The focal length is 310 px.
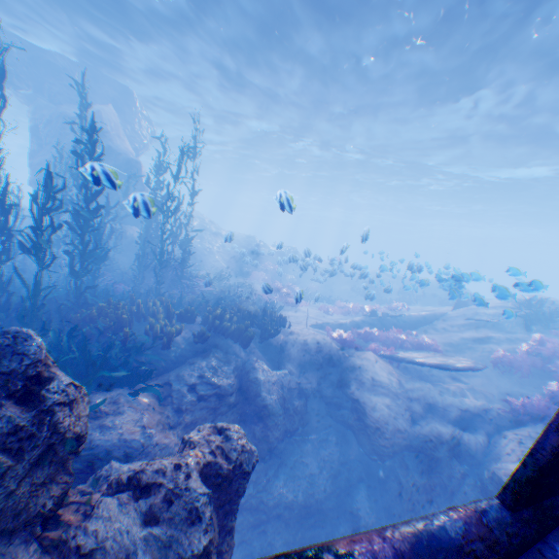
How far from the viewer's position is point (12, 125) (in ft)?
120

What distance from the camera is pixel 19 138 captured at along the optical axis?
42.9 m

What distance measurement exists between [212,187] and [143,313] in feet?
171

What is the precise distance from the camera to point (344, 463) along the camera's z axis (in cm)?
1045

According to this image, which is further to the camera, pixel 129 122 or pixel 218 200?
pixel 218 200

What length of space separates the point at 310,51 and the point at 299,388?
576 inches

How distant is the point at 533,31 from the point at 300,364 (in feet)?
47.8

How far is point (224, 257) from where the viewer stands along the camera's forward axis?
24.4 meters

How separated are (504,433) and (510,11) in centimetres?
1374

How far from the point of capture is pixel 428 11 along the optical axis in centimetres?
1082

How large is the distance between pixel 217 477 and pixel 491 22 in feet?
52.2

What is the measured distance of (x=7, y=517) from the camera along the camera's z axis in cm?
231

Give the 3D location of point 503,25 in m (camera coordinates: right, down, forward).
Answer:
(8.07, -9.16, 10.91)

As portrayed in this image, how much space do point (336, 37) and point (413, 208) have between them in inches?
1504

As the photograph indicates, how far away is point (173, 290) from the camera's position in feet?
43.3

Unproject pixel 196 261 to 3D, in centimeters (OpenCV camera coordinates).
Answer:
(-611, -139, 2301)

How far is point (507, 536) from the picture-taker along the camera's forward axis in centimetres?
169

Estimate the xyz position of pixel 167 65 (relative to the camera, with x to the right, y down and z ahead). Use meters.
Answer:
(-6.36, -12.20, 17.38)

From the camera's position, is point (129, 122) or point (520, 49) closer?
point (520, 49)

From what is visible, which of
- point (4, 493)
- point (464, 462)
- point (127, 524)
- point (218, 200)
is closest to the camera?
point (4, 493)

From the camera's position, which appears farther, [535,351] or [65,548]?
[535,351]

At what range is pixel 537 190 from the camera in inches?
1125

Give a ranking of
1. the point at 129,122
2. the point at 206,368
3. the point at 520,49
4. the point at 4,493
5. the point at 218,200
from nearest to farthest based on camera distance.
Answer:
the point at 4,493, the point at 206,368, the point at 520,49, the point at 129,122, the point at 218,200
